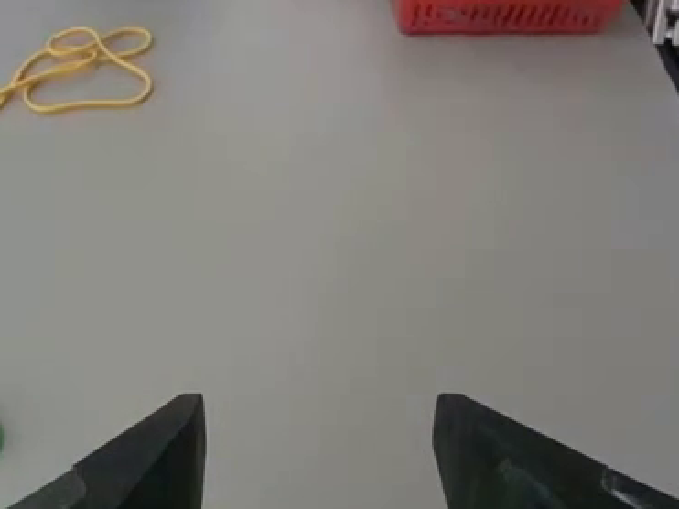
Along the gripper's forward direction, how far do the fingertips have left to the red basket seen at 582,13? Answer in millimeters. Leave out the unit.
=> 290
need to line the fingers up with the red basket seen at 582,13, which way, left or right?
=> right
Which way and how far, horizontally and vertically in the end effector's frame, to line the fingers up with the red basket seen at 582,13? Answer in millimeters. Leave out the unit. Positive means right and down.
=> (175, -108)
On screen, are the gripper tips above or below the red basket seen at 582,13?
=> below
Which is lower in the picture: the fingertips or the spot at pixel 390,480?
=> the spot at pixel 390,480
